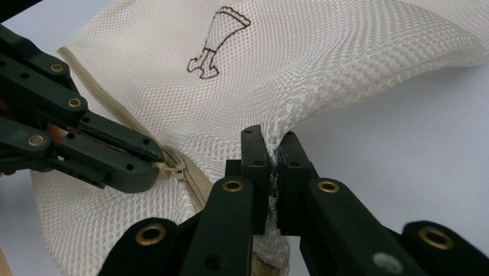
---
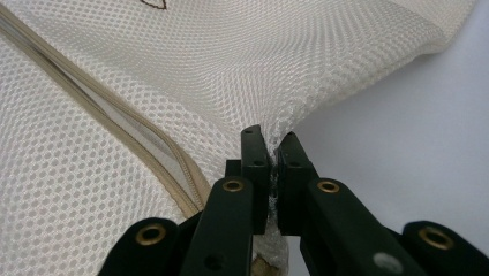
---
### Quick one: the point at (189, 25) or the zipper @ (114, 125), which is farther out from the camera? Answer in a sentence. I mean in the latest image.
The point at (189, 25) is deeper.

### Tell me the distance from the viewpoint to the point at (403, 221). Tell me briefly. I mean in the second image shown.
Around 14.1 centimeters.

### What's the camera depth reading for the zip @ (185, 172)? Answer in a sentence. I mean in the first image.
The depth is 12.7 centimeters.

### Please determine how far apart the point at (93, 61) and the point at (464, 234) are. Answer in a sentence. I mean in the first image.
It's about 35.8 centimeters.

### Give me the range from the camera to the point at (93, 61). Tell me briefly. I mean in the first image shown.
28.4 centimeters, roughly.

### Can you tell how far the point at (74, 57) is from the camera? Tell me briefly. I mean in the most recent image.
Around 15.2 centimeters.

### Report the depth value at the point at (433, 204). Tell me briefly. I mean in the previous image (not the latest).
15.1 centimeters from the camera.

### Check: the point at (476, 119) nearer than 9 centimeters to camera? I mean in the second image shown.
no

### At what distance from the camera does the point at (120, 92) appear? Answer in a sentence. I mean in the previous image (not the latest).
That's 24.7 centimeters.

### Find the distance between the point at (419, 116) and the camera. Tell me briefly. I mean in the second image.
About 17.1 centimeters.

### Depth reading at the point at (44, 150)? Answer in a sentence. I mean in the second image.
I'd say 12.7 centimeters.

